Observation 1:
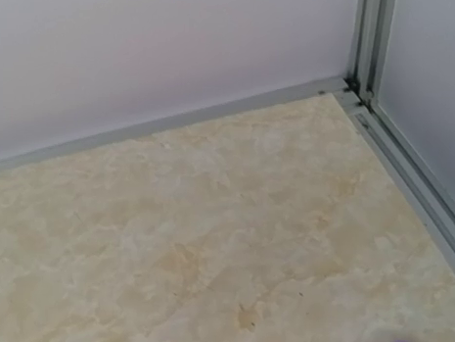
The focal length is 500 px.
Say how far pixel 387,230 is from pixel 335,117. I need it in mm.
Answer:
Roughly 156 mm in a straight line.
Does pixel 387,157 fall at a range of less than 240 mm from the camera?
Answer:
no
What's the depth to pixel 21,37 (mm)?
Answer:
The depth is 451 mm.
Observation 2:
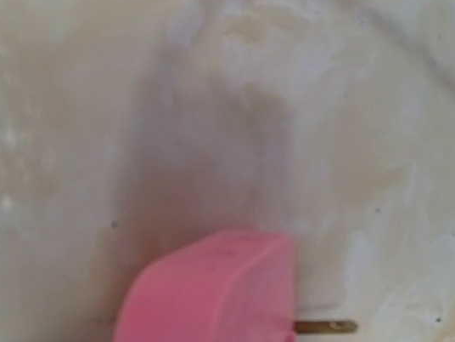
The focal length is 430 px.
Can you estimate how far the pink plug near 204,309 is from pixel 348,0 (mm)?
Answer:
About 99 mm apart.
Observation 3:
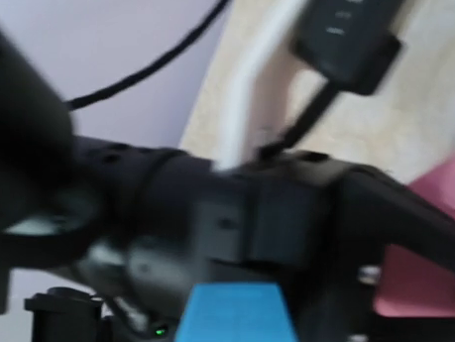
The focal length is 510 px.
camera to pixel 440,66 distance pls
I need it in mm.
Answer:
Roughly 238 mm from the viewpoint.
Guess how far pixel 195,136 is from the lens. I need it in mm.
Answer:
537 mm.
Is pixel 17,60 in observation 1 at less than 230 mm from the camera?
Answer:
no
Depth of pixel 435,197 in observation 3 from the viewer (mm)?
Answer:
The camera is 166 mm from pixel 435,197 in observation 3.
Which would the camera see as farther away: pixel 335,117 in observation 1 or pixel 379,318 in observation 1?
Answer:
Pixel 335,117 in observation 1 is deeper.
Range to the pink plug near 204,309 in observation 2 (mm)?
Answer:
I'd say 64 mm.
